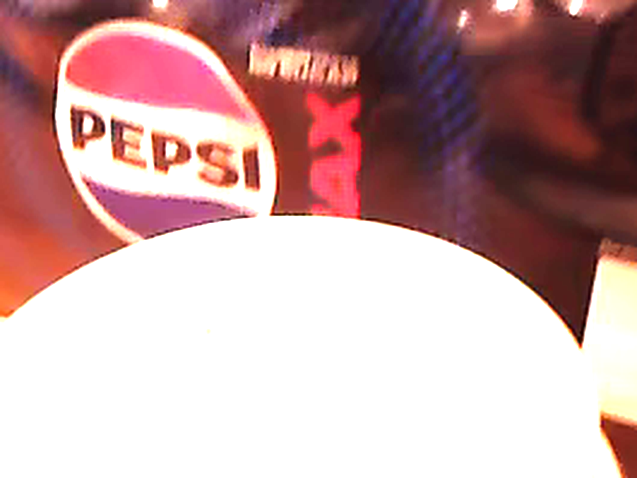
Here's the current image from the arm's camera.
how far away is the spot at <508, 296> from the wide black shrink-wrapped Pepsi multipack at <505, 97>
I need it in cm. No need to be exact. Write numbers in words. eleven centimetres
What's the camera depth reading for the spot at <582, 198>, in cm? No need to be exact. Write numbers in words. twenty centimetres
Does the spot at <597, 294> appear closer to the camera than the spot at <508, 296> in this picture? no
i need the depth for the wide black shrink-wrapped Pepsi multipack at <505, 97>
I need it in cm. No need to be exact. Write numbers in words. twenty centimetres
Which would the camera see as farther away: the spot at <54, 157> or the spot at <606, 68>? the spot at <54, 157>
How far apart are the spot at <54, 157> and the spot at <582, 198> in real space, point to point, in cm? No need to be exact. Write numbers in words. thirteen centimetres
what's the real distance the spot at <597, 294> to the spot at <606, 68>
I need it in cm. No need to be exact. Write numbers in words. four centimetres
